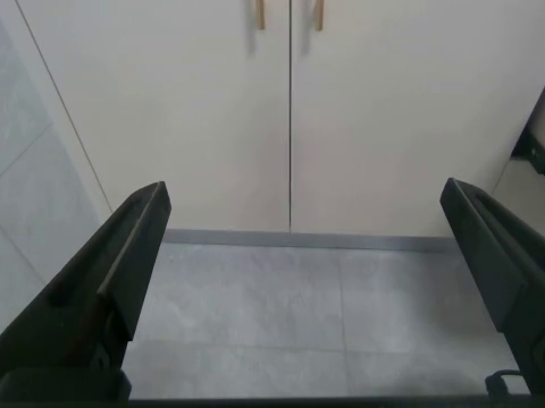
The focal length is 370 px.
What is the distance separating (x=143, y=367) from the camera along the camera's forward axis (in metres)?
0.782

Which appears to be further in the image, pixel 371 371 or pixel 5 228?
pixel 371 371

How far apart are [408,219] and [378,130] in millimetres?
254

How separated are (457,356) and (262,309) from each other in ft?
1.440

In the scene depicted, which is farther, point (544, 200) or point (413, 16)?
point (544, 200)

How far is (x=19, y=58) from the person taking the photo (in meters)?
0.621

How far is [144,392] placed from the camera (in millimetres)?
742

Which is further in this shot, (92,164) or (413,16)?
(92,164)

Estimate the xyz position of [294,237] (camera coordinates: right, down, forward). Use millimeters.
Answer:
(58, 88, 981)

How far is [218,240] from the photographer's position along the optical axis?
1007mm

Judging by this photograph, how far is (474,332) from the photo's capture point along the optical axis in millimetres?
815

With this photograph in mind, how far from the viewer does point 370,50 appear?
1.902 ft

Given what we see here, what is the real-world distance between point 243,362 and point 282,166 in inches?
16.74

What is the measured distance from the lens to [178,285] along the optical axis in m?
0.926

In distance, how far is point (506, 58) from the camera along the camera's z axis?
22.45 inches

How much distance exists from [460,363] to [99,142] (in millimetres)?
876

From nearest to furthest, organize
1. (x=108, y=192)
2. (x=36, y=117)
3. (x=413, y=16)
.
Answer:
(x=413, y=16)
(x=36, y=117)
(x=108, y=192)

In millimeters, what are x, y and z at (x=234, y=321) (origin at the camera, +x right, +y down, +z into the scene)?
(-88, 271, 854)

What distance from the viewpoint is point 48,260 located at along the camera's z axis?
705mm

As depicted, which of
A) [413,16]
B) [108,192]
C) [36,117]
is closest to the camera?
[413,16]

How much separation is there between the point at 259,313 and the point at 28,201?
1.708 ft

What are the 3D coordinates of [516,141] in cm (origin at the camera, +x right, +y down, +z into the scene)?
(44.8, -11.6, 66.6)

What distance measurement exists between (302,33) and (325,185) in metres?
0.313
